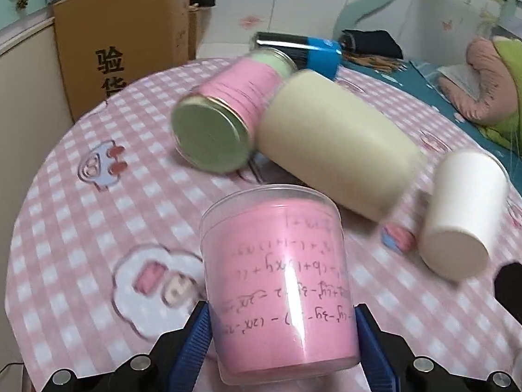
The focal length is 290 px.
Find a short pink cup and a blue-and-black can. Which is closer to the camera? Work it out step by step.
Short pink cup: pixel (272, 243), depth ≈ 9.7 cm
Blue-and-black can: pixel (319, 55), depth ≈ 29.9 cm
Comparison: 9.7 < 29.9
Answer: short pink cup
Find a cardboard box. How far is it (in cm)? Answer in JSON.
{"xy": [120, 33], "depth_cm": 62.9}
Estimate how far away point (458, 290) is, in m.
0.182
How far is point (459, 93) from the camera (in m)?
1.157
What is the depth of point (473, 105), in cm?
108.0
